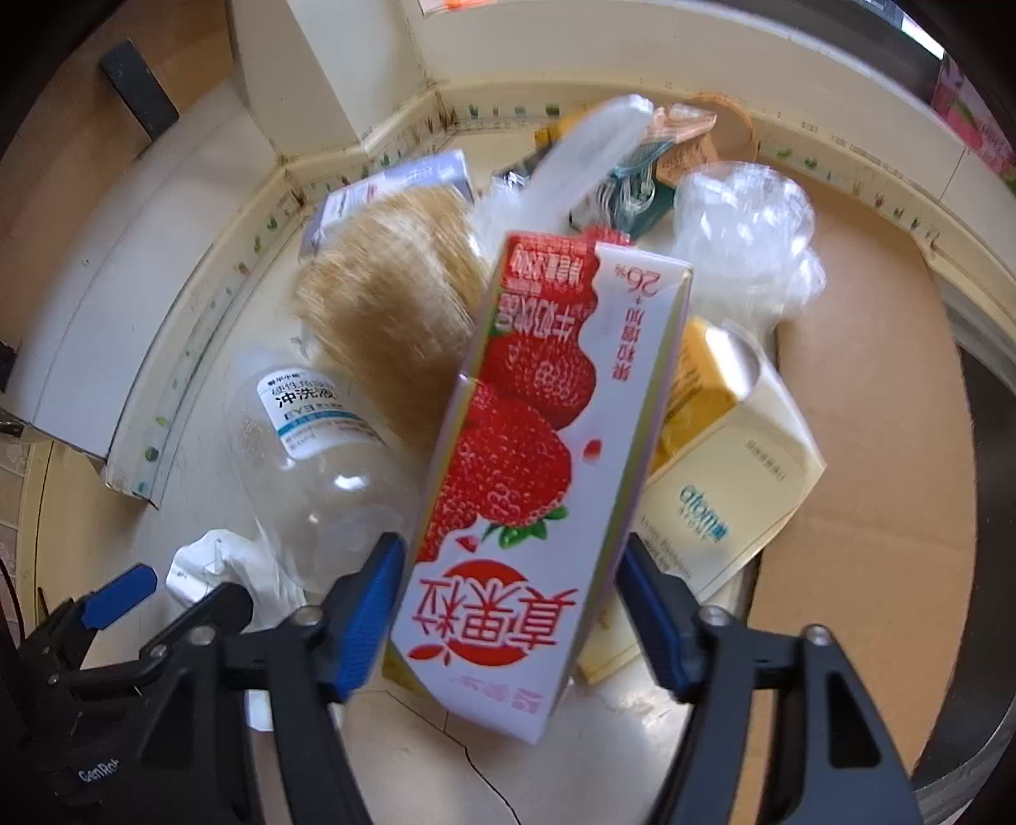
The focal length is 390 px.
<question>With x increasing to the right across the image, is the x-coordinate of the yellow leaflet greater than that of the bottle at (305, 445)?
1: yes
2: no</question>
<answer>1</answer>
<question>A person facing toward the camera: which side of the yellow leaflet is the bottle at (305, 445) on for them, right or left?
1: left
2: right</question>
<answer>2</answer>
